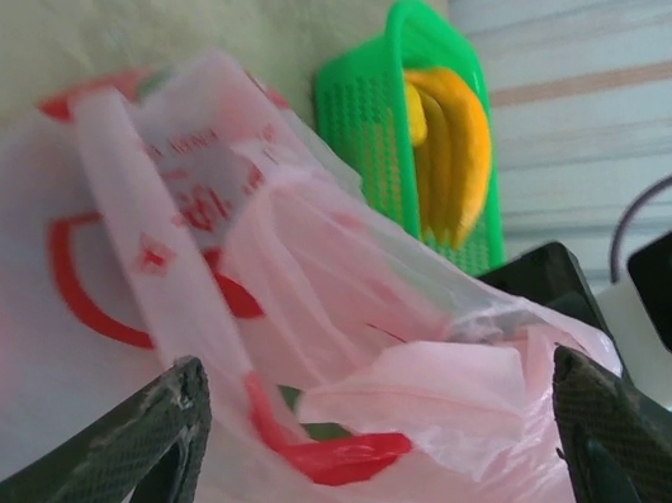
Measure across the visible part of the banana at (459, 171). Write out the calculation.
True size: about 16.9 cm
Endpoints: (440, 67), (470, 231)
Apparent size = sqrt((470 - 440)^2 + (231 - 67)^2) = 167 px
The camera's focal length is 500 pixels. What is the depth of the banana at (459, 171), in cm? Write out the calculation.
Depth = focal length * true size / apparent size = 500 * 16.9 / 167 = 50.6 cm
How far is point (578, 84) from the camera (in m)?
0.769
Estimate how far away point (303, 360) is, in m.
0.139
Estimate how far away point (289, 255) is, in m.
0.148
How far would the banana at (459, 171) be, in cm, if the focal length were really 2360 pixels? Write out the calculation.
Depth = focal length * true size / apparent size = 2360 * 16.9 / 167 = 238.8 cm
